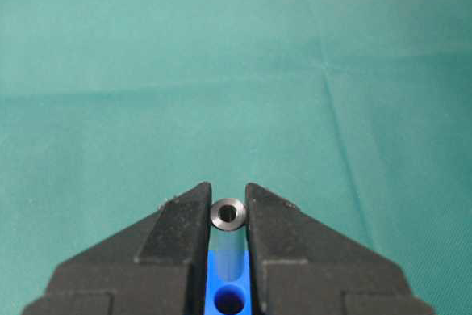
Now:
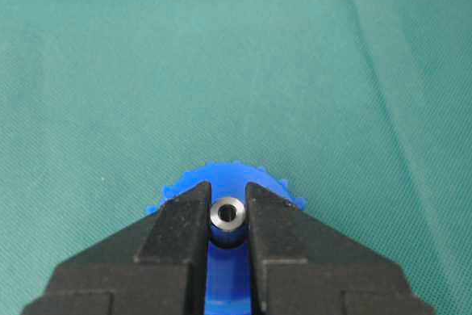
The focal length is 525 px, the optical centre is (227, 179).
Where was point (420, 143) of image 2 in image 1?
[384, 229]
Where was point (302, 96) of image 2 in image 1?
[291, 188]
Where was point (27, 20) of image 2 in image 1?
[70, 119]
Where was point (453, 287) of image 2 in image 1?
out of view
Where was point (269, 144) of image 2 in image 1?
hidden
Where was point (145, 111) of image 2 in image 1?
[164, 197]
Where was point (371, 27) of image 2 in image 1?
[347, 131]
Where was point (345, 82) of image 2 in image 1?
[325, 177]
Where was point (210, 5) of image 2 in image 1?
[218, 109]
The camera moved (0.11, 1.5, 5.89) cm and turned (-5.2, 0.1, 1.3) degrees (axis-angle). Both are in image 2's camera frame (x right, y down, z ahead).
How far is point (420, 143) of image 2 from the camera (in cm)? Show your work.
In image 1: (384, 229)
Lens distortion: small
With the camera's turn undone = (384, 229) rotated by (5.2, -0.1, -1.3) degrees = (383, 178)
Shift in x = 383 - 420 = -37 px
Pixels from centre = 383 - 227 = 156 px
Depth = (focal length · move right - pixels from centre · move ahead) / shift = (525 · 0.11 - 156 · 5.89) / (-37) = (57.75 - 918.84) / (-37) = -861.09 / (-37) = 23.3 cm
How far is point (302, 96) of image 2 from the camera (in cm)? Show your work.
In image 1: (291, 188)
Lens distortion: small
With the camera's turn undone = (291, 188) rotated by (5.2, -0.1, -1.3) degrees = (290, 139)
Shift in y = 139 - 96 = 43 px
Pixels from centre = 139 - 179 = -40 px
Depth = (focal length · move down - pixels from centre · move ahead) / shift = (525 · 1.5 - (-40) · 5.89) / 43 = (787.5 - (-235.6)) / 43 = 1023.1 / 43 = 23.8 cm
